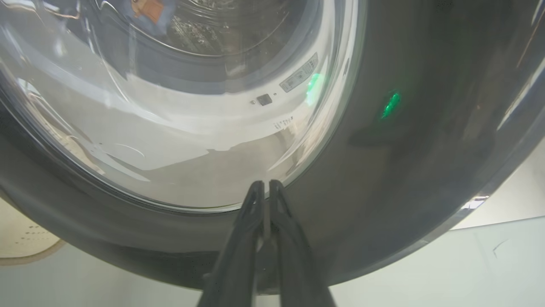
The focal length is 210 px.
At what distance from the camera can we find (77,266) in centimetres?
39.1

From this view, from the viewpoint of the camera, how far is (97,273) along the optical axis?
419 mm

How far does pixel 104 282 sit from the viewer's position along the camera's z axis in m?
0.425

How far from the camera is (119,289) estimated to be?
0.447 m

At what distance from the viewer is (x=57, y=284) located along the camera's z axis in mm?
355

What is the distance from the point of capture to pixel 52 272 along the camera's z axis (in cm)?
35.5
